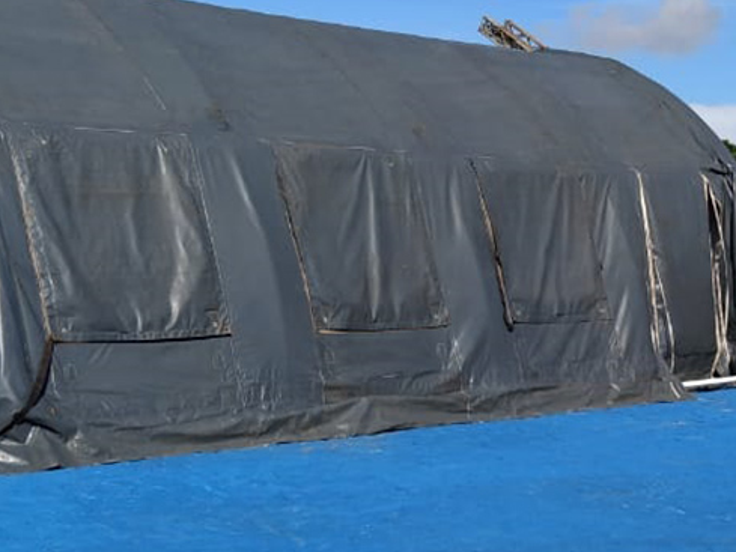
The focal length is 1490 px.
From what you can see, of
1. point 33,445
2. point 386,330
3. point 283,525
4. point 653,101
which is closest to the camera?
point 283,525

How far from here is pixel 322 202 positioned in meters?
11.8

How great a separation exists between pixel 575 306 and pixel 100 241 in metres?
4.53

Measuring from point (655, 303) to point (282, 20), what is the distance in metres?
4.30

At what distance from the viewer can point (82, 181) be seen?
34.7 feet

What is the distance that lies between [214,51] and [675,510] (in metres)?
5.99

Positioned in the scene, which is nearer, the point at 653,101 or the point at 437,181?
the point at 437,181

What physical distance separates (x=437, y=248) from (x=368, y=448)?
2322 millimetres

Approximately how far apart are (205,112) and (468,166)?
2.47m

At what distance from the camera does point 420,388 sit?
11870 millimetres

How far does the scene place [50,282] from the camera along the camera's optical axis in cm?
1027

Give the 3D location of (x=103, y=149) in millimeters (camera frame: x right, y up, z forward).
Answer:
(-1865, 895, 10730)

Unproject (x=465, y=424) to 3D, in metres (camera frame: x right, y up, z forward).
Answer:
(0.78, -1.19, 11.90)

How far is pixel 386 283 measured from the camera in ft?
39.3

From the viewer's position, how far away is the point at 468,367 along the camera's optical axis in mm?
12237

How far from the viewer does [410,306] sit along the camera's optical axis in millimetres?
12073

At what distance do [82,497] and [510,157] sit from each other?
575 centimetres

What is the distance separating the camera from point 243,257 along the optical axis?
1114cm

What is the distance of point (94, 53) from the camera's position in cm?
1154

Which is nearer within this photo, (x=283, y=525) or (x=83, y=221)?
(x=283, y=525)

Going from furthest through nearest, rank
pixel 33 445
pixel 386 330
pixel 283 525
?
pixel 386 330
pixel 33 445
pixel 283 525

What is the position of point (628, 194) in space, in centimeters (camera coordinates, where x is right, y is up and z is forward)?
(244, 76, 1384)
